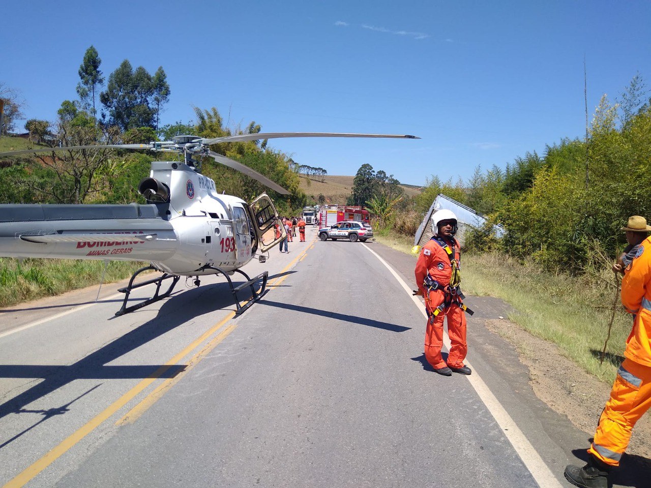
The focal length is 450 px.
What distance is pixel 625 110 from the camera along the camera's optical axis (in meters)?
15.2

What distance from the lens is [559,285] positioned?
1214 centimetres

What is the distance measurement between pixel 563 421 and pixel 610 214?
9853 millimetres

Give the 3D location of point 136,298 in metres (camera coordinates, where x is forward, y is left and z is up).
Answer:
(10.02, 4.18, -1.19)

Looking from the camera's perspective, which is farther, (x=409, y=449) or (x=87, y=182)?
(x=87, y=182)

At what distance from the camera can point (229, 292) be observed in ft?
36.2

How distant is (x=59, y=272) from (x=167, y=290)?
3202 millimetres

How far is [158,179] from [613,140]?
42.9ft

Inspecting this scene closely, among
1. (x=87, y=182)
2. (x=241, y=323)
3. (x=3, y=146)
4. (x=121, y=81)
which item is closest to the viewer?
(x=241, y=323)

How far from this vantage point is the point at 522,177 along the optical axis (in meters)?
32.0

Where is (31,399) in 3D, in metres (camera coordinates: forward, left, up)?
(4.80, 3.11, -1.64)

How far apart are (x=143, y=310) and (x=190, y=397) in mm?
4422

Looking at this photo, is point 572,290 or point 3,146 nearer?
point 572,290

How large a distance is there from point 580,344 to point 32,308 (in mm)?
9987

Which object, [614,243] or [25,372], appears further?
[614,243]

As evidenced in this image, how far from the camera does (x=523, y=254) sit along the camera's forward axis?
18188mm

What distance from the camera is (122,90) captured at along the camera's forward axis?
232 ft

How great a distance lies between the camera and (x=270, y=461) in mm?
3639

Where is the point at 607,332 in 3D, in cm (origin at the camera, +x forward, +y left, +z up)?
(778, -482, -152)

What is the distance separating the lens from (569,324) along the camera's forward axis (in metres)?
8.43

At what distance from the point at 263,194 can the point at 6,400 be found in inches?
309

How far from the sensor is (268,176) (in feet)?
131

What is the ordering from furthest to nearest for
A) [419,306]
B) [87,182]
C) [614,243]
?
1. [87,182]
2. [614,243]
3. [419,306]
